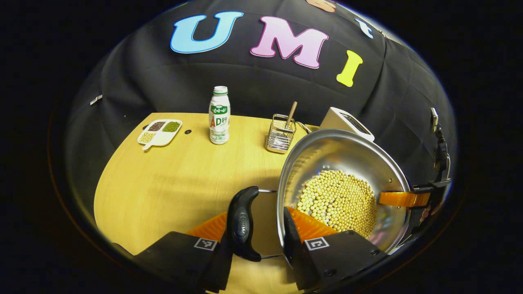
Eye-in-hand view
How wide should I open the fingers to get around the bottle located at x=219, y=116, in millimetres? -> 62
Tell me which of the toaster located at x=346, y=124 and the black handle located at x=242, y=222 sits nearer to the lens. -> black handle
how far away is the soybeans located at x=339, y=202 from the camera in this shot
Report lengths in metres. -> 0.19
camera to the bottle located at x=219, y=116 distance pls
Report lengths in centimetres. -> 34
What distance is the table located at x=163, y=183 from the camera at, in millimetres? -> 260
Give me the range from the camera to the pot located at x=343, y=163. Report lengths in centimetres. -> 24
